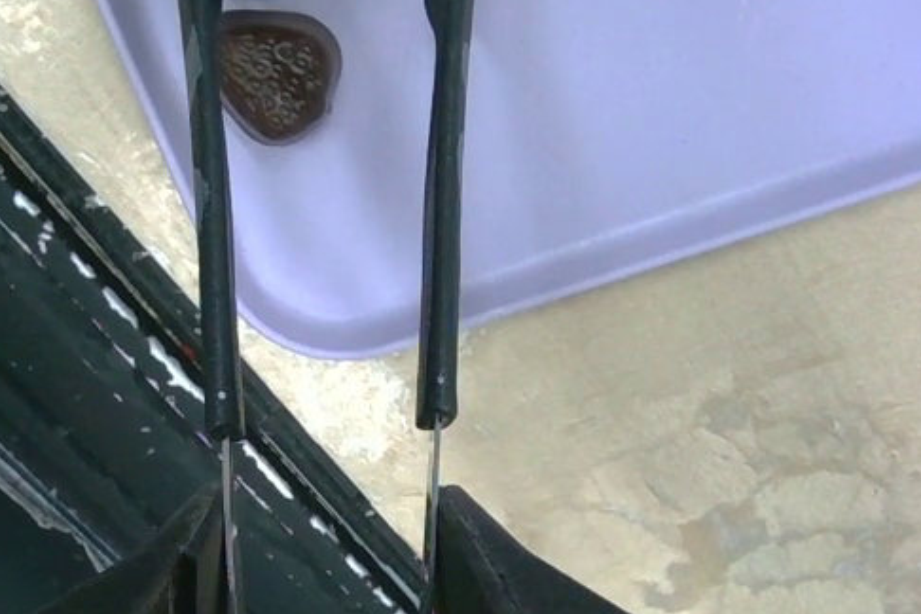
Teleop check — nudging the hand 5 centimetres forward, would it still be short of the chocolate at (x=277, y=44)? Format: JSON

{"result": true}

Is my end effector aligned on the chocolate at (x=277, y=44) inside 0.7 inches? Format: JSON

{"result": false}

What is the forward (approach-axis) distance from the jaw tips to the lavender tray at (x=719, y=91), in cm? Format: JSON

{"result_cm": 10.8}

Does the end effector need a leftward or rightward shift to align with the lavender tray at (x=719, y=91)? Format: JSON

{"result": "right"}

